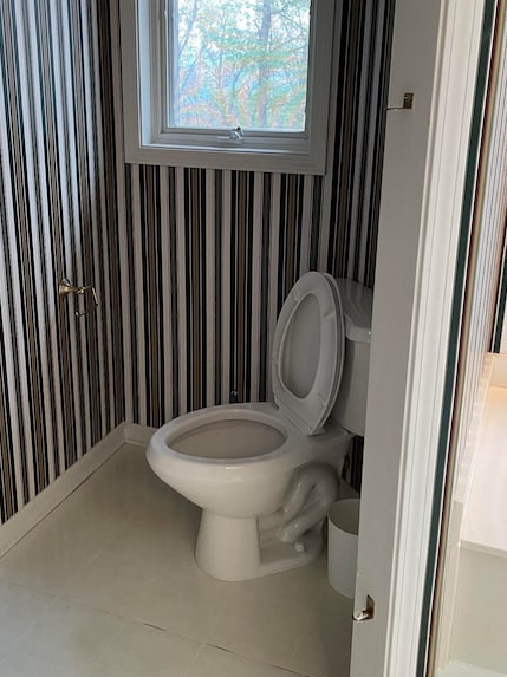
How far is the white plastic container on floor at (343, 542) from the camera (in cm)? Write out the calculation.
Edges: (346, 498), (341, 596)
Actual size ≈ 28.6 cm
Size in the image = √((346 - 341)² + (596 - 498)²) = 98 px
Focal length ≈ 780 px
Depth = focal length × actual size / size in the image = 780 × 28.6 / 98 = 227.6 cm
